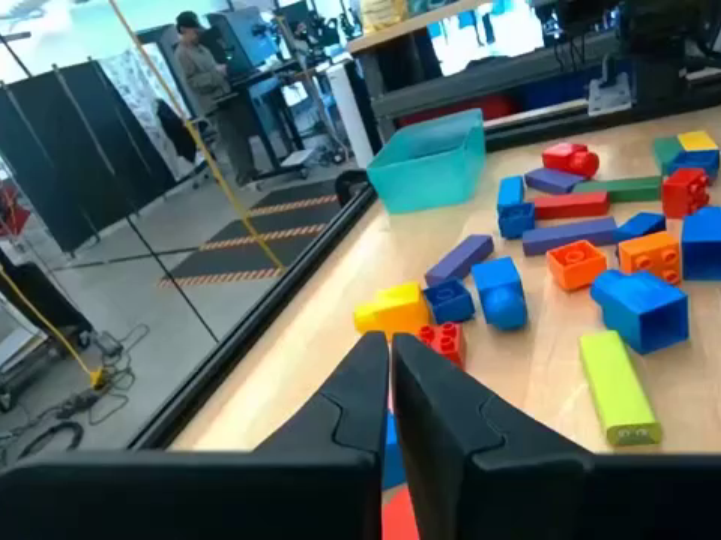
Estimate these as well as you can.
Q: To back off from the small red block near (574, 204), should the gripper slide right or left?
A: Left
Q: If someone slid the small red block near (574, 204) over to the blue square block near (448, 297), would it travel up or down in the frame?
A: Down
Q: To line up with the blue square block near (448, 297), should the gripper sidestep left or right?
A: Right
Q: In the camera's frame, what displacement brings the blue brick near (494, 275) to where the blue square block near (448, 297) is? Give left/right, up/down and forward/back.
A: Left 3.2 cm; down 1.7 cm; forward 1.3 cm
